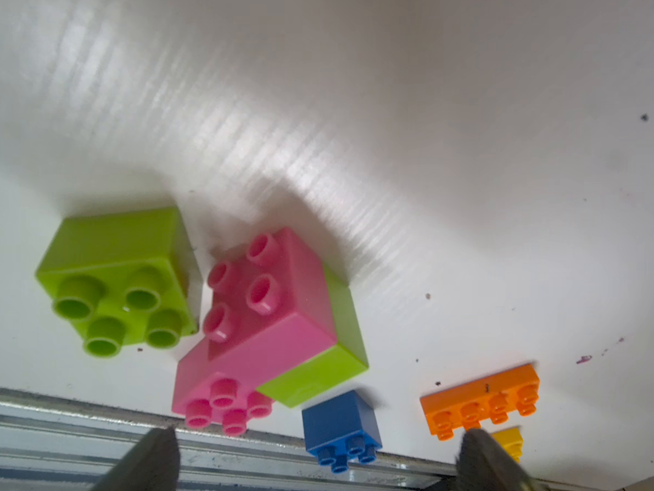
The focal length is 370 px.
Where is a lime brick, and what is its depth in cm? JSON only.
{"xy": [118, 282], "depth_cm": 9.2}
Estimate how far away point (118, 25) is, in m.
0.074
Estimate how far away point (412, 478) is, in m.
0.296
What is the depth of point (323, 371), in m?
0.124
